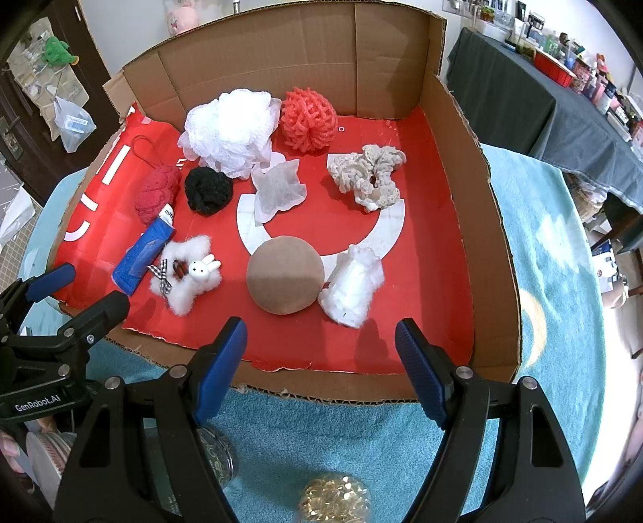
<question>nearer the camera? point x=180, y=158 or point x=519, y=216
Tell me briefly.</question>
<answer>Depth-wise, of point x=180, y=158 and point x=519, y=216, the nearer is point x=519, y=216.</answer>
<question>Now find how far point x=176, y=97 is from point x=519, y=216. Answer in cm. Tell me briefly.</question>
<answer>Point x=519, y=216 and point x=176, y=97 sit about 40.6 centimeters from each other.</answer>
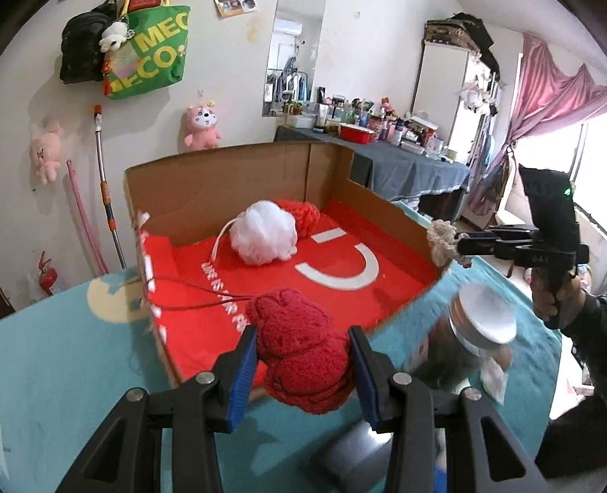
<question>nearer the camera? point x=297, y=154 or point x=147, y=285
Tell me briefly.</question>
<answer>Depth-wise, of point x=297, y=154 and point x=147, y=285, the nearer is point x=147, y=285.</answer>
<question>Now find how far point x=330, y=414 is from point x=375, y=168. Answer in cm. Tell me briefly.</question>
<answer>Point x=375, y=168 and point x=330, y=414 sit about 82.4 centimeters from each other.</answer>
